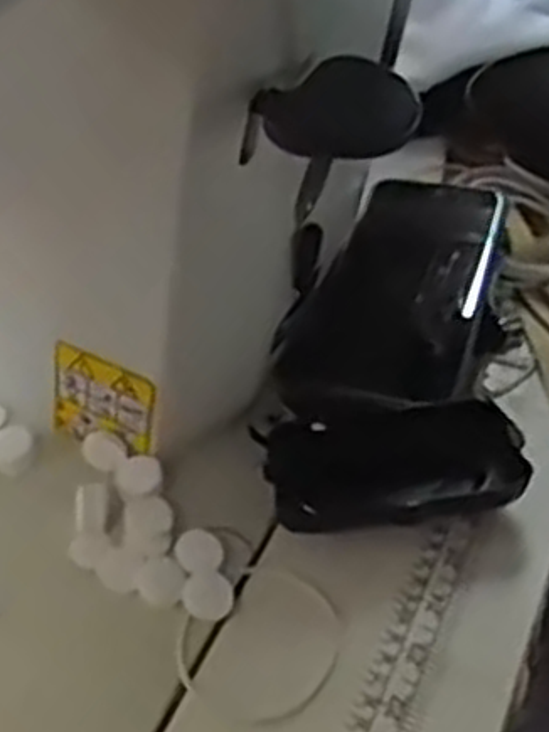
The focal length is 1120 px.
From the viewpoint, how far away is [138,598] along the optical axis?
0.47 m

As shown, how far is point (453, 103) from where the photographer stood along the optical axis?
0.69 m

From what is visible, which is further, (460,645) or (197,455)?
(197,455)

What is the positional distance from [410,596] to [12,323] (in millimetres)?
204

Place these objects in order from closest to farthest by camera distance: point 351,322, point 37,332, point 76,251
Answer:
point 76,251
point 37,332
point 351,322

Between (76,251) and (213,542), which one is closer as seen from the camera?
(76,251)

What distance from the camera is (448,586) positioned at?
1.592ft

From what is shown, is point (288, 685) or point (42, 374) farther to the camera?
point (42, 374)

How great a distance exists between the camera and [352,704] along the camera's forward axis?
0.45m

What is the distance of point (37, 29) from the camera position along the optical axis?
364mm

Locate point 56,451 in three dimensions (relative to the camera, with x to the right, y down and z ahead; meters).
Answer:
(-0.100, 0.039, 0.512)

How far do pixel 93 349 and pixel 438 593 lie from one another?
17.5 centimetres

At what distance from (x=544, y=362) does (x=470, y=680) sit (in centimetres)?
18.9

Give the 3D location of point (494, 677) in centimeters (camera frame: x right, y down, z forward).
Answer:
(8.4, 11.9, 45.7)

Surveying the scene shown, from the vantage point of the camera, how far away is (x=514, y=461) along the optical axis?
0.50 m

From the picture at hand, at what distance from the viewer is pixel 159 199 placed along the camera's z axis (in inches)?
15.81

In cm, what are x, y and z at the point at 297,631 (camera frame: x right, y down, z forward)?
(0.8, 10.6, 46.7)

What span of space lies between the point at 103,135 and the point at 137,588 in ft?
0.62

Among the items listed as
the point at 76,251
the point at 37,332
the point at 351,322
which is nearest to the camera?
the point at 76,251

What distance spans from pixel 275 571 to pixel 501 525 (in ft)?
0.33

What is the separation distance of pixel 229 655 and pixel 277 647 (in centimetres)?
2.0

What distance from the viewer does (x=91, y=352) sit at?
1.557 feet

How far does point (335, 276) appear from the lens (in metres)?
0.75
